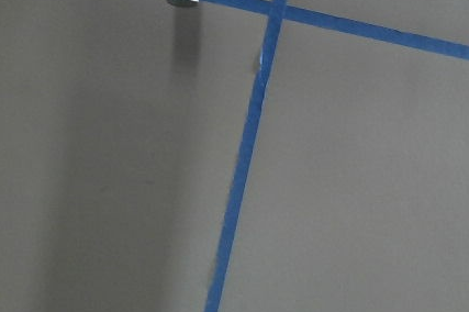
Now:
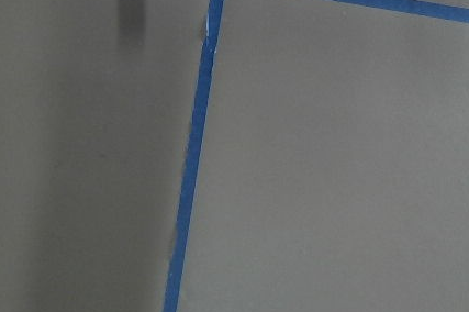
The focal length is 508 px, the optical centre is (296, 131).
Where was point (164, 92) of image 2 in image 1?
[214, 123]
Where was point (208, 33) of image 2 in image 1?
[261, 67]
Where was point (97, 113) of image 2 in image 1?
[146, 140]
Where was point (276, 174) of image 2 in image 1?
[319, 209]
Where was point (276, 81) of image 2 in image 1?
[325, 118]
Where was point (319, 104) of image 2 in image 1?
[365, 143]
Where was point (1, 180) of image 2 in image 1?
[48, 201]
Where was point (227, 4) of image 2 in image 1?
[282, 40]
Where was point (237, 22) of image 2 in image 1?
[290, 58]
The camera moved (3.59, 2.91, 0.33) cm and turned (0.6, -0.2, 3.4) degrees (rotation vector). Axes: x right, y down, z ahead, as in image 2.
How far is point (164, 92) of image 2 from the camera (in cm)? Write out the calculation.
Match in image 1: (214, 123)
Lens distortion: small
Without the rotation = (214, 123) rotated by (-0.6, 0.2, -3.4) degrees = (216, 133)
Parallax in x = 216 - 164 = 52 px
Pixels from centre = 216 - 296 = -80 px
Depth = (focal length × move right - pixels from centre × move ahead) / parallax = (508 × 3.59 - (-80) × 0.33) / 52 = (1823.72 - (-26.4)) / 52 = 1850.12 / 52 = 35.6 cm
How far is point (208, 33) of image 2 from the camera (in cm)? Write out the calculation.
Match in image 1: (261, 67)
Lens distortion: small
Without the rotation = (261, 67) rotated by (-0.6, 0.2, -3.4) degrees = (259, 75)
Parallax in x = 259 - 208 = 51 px
Pixels from centre = 259 - 296 = -37 px
Depth = (focal length × move right - pixels from centre × move ahead) / parallax = (508 × 3.59 - (-37) × 0.33) / 51 = (1823.72 - (-12.21)) / 51 = 1835.93 / 51 = 36.0 cm
